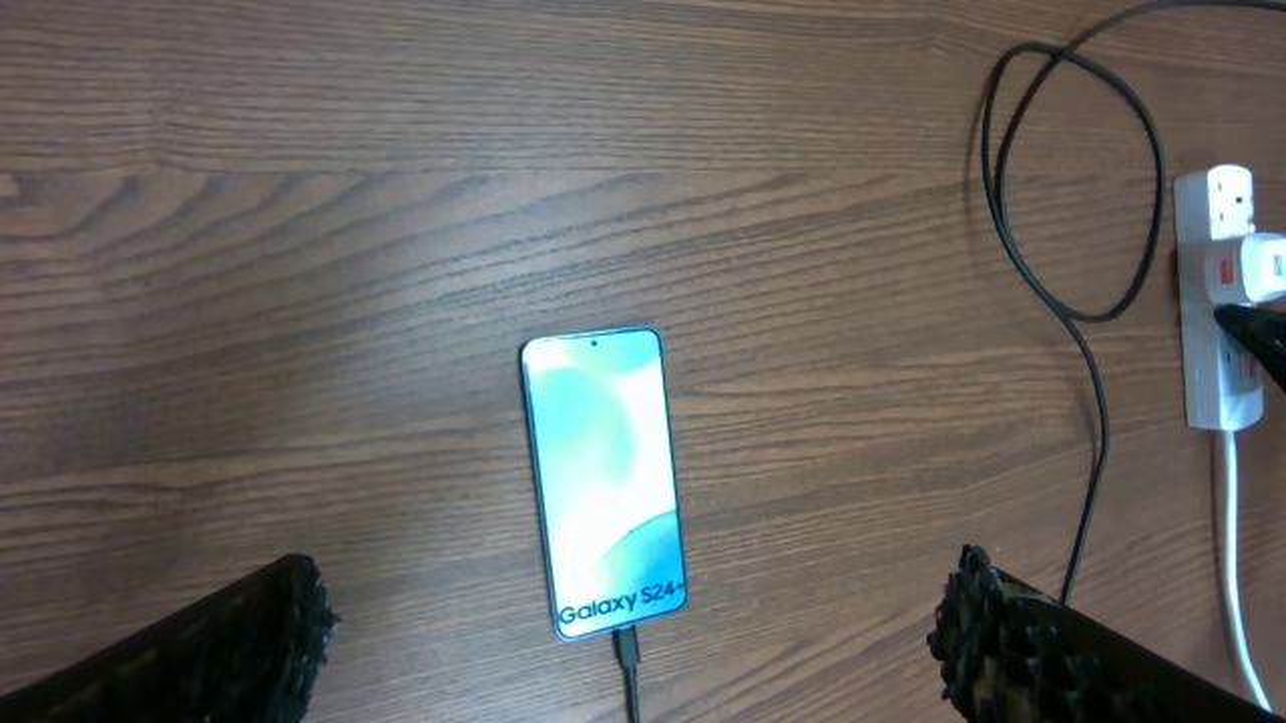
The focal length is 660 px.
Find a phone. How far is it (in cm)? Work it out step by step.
Pixel: (595, 370)
Edges: (589, 332), (624, 625)
Apparent size = sqrt((624 - 589)^2 + (625 - 332)^2) = 295 px
Real size ≈ 15.7 cm
Depth = focal length * real size / apparent size = 660 * 15.7 / 295 = 35.1 cm
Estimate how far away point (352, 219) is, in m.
0.303
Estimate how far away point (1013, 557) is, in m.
0.463
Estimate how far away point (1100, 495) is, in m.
0.495
